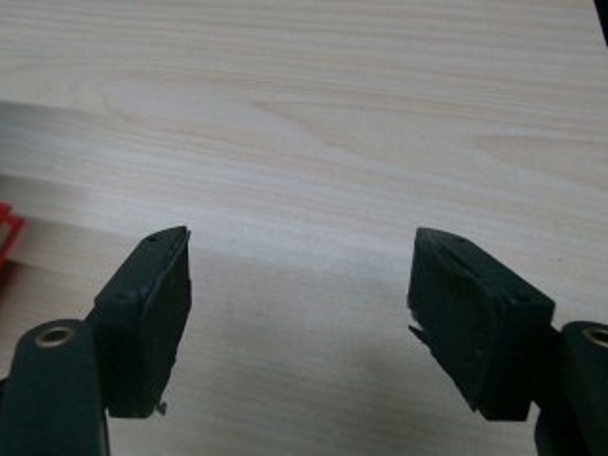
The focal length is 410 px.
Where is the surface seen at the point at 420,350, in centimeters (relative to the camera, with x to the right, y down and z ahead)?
(3.2, 3.4, 11.9)

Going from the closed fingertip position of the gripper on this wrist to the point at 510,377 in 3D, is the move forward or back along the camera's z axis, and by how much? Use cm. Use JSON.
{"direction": "back", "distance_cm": 4.3}

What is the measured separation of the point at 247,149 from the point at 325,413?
0.095 metres

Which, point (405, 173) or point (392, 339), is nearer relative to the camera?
point (392, 339)

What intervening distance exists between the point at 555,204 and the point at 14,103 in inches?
8.45

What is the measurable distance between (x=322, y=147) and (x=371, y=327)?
0.069m

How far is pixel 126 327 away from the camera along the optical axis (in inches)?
2.49

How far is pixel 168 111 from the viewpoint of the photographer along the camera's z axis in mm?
164

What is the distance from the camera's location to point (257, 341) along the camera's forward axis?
4.69 inches

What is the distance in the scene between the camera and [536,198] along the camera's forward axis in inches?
5.76

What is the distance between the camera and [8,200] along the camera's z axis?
0.141 meters

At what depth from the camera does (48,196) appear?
0.468 feet

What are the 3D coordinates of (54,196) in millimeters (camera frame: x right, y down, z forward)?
(-91, -12, 143)

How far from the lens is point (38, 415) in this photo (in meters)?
0.046

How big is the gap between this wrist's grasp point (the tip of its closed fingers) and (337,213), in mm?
34

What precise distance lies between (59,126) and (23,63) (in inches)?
1.99

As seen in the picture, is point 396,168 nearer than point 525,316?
No

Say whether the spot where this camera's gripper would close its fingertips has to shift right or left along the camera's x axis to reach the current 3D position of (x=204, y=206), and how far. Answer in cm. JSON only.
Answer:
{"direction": "left", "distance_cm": 3.3}

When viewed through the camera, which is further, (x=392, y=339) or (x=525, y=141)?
(x=525, y=141)

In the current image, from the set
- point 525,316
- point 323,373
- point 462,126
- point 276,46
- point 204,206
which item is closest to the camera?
point 525,316

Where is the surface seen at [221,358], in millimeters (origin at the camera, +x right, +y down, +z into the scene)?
(-24, 37, 116)

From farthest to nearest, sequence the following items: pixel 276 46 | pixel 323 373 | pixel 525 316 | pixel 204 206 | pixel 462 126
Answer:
pixel 276 46
pixel 462 126
pixel 204 206
pixel 323 373
pixel 525 316

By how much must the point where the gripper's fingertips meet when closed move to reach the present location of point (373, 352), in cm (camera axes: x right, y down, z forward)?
(2.2, 2.9, 0.6)

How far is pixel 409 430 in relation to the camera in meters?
0.109

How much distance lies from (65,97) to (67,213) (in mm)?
62

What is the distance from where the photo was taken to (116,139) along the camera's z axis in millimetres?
156

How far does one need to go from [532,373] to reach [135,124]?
0.502 feet
